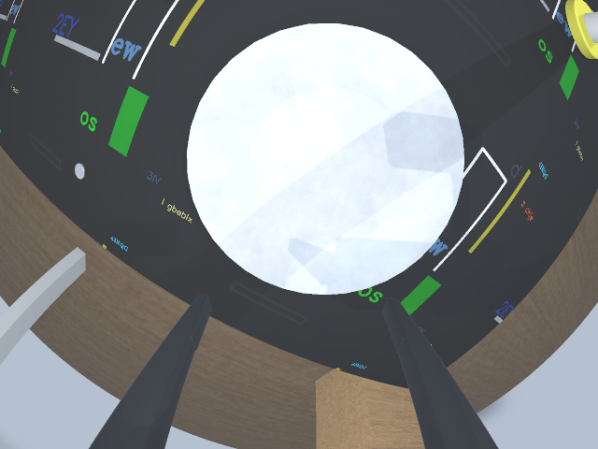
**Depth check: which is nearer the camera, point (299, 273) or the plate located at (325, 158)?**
The plate located at (325, 158).

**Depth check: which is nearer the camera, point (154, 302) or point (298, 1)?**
Point (298, 1).

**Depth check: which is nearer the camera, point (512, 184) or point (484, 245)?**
Point (512, 184).

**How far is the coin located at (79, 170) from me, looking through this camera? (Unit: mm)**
That's 198 millimetres.

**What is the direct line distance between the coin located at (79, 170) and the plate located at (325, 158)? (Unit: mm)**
Looks like 273 millimetres.

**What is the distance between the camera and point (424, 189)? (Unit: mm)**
194 millimetres from the camera.

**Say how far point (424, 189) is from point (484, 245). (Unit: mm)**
That's roughly 122 millimetres.

